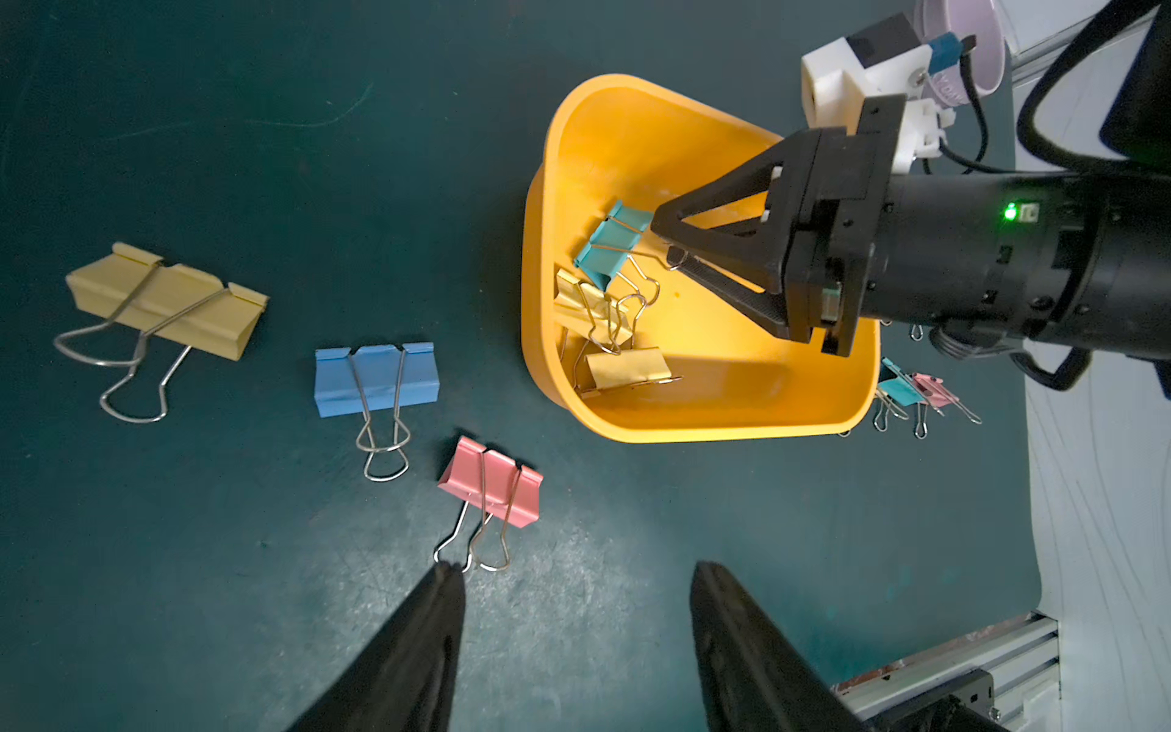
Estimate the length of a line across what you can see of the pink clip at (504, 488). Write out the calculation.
Physical size ≈ 5.1 cm
Edge pixels: (451, 462), (539, 505)
Size in the image = sqrt((539 - 451)^2 + (505 - 462)^2) = 98 px
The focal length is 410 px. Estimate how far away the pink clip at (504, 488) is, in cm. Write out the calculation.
Distance = focal length * physical size / size in the image = 410 * 5.1 / 98 = 21.3 cm
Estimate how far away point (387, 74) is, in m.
0.21
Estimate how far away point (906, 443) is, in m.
0.40
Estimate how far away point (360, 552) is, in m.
0.19
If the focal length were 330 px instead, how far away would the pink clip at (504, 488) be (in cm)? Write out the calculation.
Distance = focal length * physical size / size in the image = 330 * 5.1 / 98 = 17.2 cm
